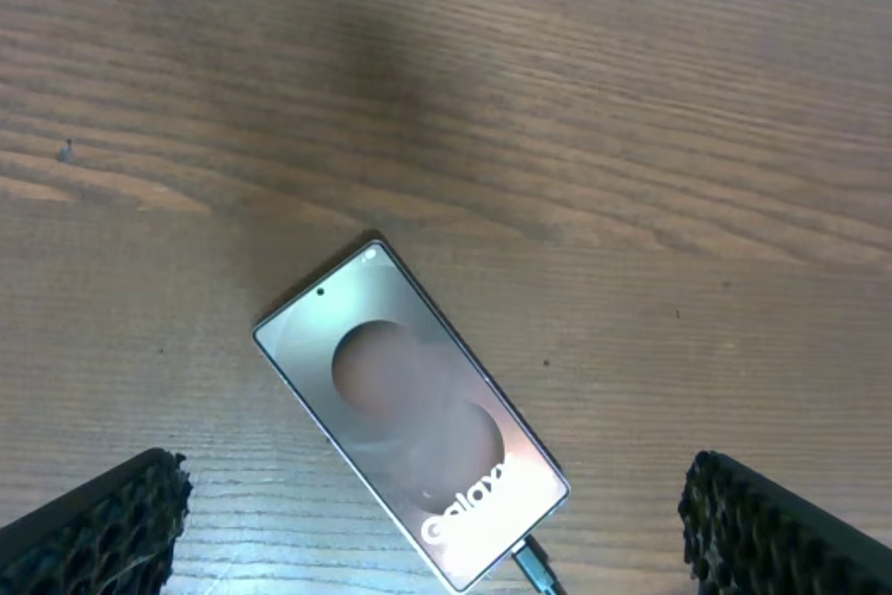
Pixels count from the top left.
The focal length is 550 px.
What side-to-side motion aligns the claw with the phone at x=376, y=364, in centimetres? 3.1 centimeters to the left
Along the approach vector, what's the offset from the TCP to the phone at x=376, y=364, in centimetres? 15.8 centimeters
